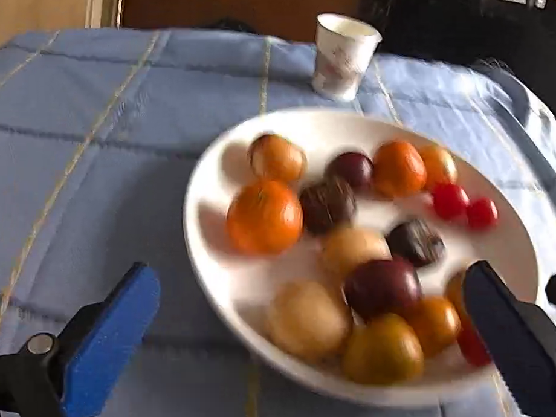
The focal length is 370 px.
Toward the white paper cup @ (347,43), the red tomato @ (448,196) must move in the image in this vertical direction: up.
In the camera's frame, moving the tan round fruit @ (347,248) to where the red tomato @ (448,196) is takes 9 centimeters right, 2 centimeters up and 7 centimeters forward.
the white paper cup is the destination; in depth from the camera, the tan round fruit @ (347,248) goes farther
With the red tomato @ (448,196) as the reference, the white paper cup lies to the left in the picture.
